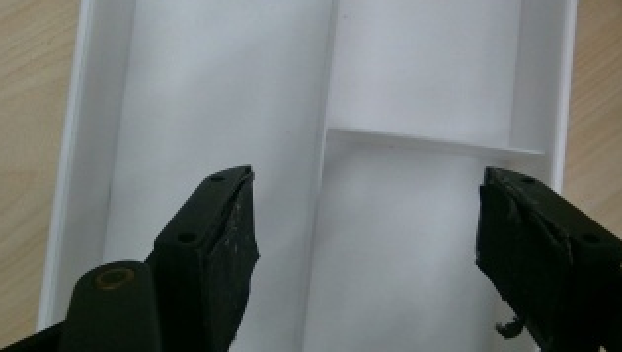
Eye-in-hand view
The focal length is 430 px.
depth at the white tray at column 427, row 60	7 inches
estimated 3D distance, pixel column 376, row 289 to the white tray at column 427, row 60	4 inches
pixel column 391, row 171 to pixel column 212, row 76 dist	3 inches
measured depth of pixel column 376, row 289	6 inches
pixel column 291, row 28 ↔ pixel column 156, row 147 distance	3 inches
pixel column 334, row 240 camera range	6 inches
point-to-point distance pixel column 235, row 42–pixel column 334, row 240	3 inches
